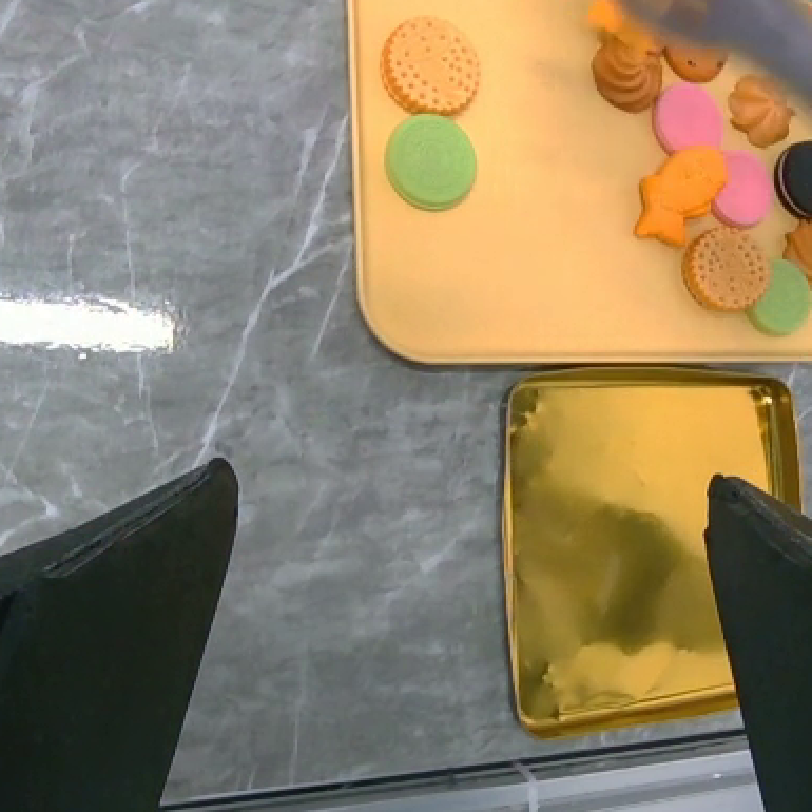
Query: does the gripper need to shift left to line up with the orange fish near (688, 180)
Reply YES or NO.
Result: NO
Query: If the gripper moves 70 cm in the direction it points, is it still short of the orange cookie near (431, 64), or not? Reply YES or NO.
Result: NO
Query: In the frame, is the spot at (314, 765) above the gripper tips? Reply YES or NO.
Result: NO
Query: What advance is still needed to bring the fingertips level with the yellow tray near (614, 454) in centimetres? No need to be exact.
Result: 17 cm
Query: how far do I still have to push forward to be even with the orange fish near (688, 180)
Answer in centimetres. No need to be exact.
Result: 29 cm
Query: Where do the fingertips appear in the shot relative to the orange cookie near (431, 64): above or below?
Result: below
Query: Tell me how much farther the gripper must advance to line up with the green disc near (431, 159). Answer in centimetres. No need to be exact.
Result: 25 cm
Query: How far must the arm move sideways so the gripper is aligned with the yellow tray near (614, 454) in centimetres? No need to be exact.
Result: 6 cm right
